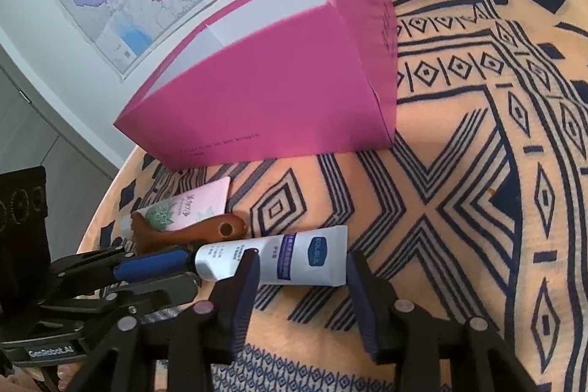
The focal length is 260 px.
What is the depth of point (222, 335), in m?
0.067
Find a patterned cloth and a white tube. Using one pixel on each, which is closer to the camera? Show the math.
Patterned cloth: at (505, 207), depth ≈ 10.5 cm
White tube: at (312, 257), depth ≈ 12.6 cm
Depths: 10.5 < 12.6
Closer to the camera: patterned cloth
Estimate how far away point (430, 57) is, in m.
0.200
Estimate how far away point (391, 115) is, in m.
0.167
